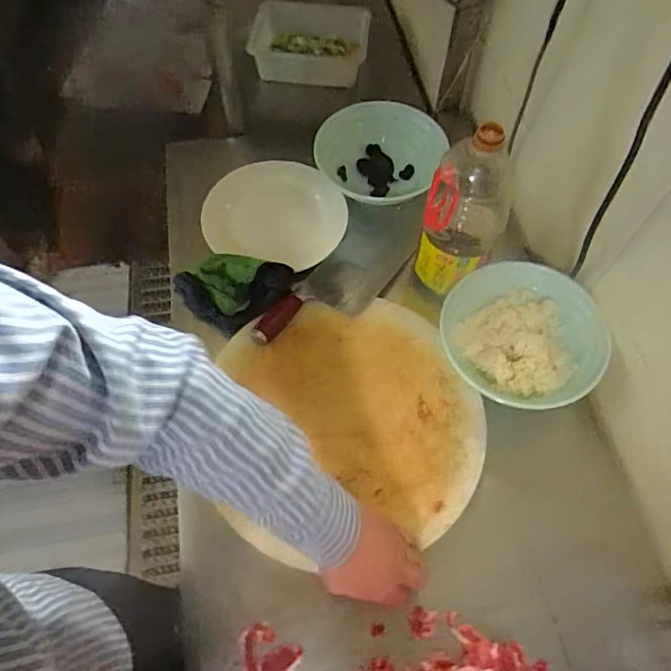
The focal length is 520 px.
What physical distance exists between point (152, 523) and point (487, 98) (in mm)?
981

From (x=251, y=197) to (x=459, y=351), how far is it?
0.450 metres

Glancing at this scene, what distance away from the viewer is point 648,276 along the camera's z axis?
671 mm

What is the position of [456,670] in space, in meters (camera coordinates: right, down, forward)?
(0.133, 0.371, 0.573)

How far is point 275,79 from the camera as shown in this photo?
1286 mm

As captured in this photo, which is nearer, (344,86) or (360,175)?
(360,175)

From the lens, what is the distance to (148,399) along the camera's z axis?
33.3 centimetres

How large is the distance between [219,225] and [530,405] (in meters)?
0.569

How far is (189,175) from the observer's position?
3.338 ft

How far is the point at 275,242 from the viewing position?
2.829ft

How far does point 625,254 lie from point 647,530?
1.178 feet

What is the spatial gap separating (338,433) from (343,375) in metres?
0.084

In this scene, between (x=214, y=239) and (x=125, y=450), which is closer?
(x=125, y=450)

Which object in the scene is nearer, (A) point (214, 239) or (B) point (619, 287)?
(B) point (619, 287)

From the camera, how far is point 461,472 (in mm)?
673

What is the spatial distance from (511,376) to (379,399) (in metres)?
0.185

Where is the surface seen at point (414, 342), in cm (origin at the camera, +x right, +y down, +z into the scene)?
(11.6, 1.1, 75.6)

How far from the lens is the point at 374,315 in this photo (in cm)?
77.4

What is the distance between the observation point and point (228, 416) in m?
0.388

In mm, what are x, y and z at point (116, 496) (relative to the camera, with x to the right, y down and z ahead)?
(-600, 442, 1420)

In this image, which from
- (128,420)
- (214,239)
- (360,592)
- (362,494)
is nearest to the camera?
(128,420)

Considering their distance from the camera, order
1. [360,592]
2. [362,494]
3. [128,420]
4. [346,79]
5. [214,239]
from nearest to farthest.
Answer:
[128,420] < [360,592] < [362,494] < [214,239] < [346,79]

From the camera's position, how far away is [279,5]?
1.317 metres
